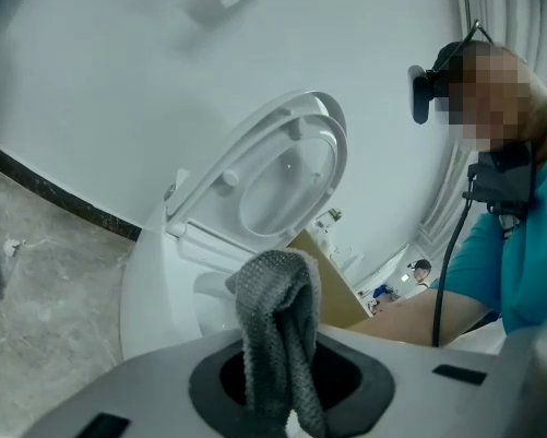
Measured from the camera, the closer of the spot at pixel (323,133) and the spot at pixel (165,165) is the spot at pixel (323,133).
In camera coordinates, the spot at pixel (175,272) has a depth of 10.4 inches.
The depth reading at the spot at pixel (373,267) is 112.6 inches.
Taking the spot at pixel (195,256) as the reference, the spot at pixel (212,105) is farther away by 7.3 inches.
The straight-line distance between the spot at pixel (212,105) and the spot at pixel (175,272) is 22.0 inches.
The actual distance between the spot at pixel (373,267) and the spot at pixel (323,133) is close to 131.2 inches.
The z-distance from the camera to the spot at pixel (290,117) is 11.8 inches.
